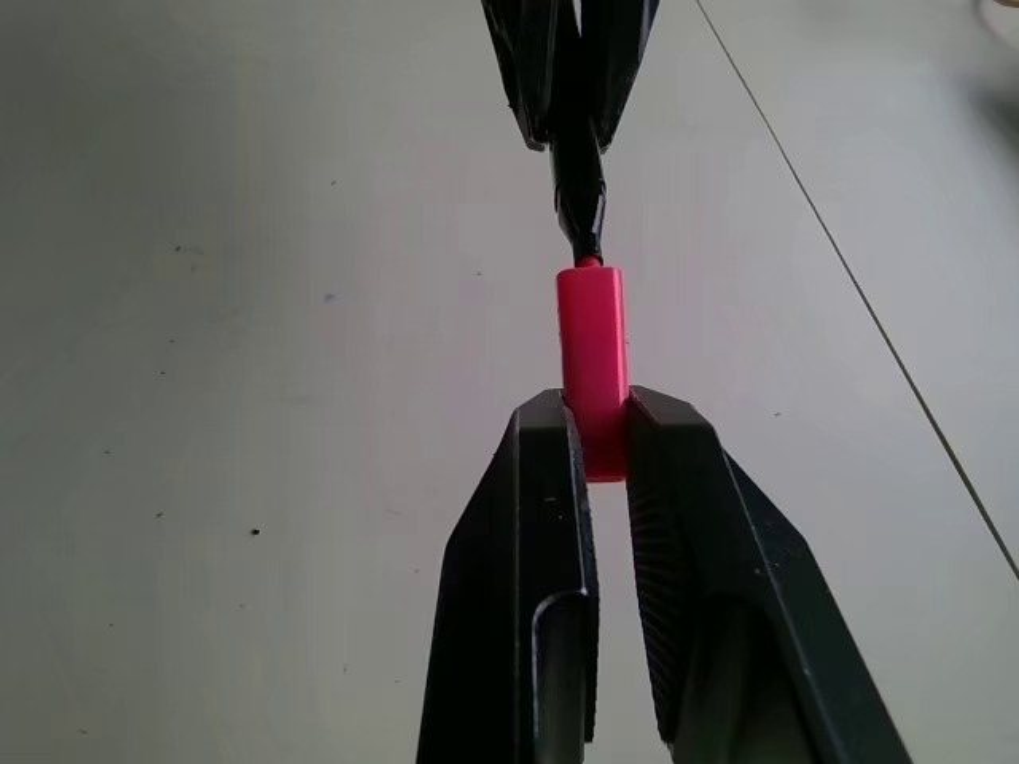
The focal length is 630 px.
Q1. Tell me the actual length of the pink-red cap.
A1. Approx. 3.4 centimeters.

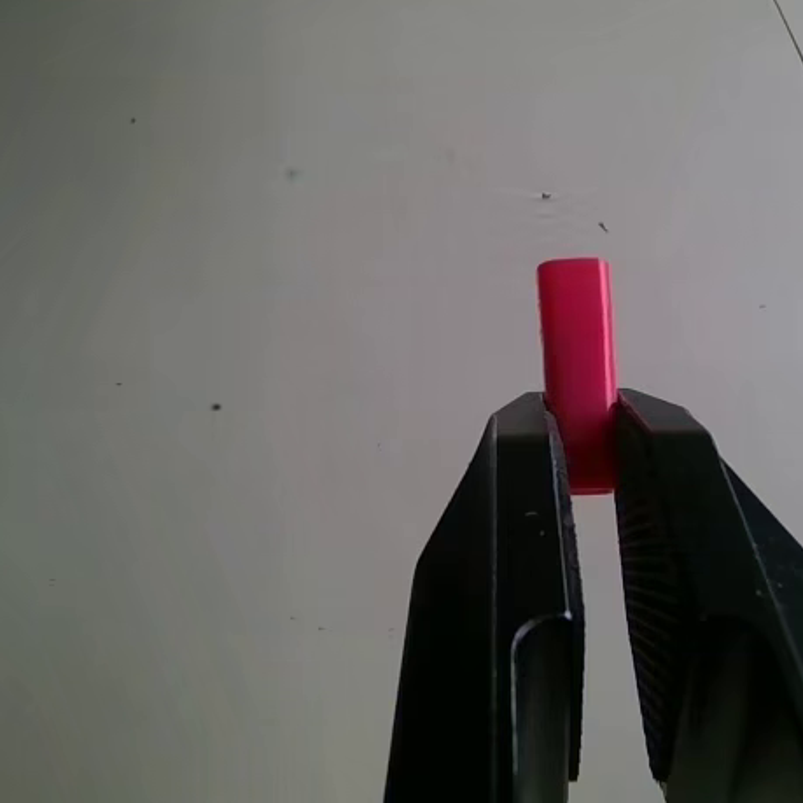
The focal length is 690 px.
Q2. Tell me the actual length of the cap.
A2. Approx. 3.3 centimeters.

